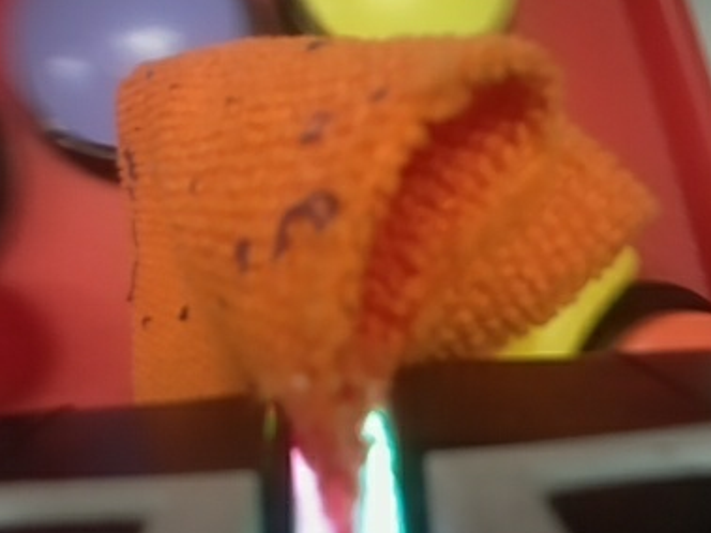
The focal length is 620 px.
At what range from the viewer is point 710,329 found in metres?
0.210

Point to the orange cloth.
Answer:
[280, 218]

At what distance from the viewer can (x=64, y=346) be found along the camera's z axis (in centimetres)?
20.8

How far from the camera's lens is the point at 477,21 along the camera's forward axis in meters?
0.194

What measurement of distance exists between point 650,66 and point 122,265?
212mm

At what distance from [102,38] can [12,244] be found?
79mm

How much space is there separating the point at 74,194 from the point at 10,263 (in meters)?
0.032

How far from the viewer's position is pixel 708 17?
247 mm

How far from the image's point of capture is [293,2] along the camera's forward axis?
0.194 m

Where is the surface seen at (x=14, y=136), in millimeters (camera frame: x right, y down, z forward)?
(-116, -44, 202)

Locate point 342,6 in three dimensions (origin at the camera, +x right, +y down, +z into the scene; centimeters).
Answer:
(-0.4, -8.1, 18.8)

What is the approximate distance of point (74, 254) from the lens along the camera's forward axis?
0.678ft

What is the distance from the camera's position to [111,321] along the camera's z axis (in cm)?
21.0

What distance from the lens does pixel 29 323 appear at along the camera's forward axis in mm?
199
